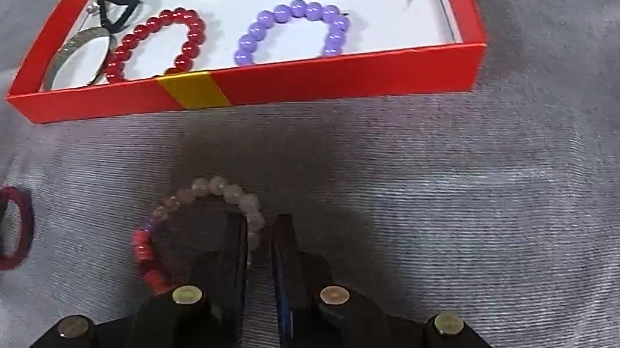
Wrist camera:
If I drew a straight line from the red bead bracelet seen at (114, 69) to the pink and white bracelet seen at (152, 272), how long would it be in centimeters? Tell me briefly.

Approximately 12.3 centimetres.

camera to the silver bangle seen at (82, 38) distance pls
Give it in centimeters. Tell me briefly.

Approximately 24.6 centimetres.

